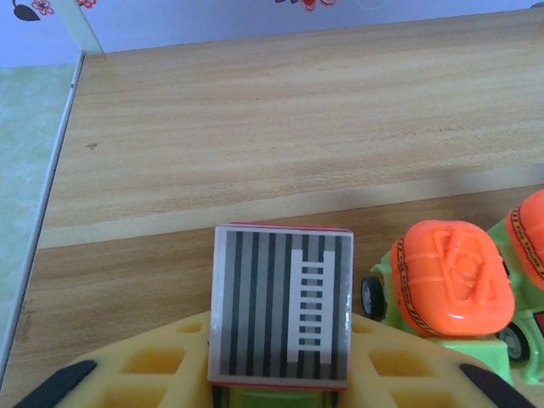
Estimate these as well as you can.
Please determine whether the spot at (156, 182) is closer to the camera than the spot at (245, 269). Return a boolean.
False

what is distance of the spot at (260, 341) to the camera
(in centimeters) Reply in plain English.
6.1 centimetres from the camera.

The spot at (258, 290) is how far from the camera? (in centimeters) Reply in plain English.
Looks like 6.2 centimetres.

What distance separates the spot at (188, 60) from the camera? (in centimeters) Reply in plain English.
About 18.2 centimetres from the camera.

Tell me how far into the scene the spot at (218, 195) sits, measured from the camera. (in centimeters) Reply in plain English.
Maybe 13.6 centimetres.

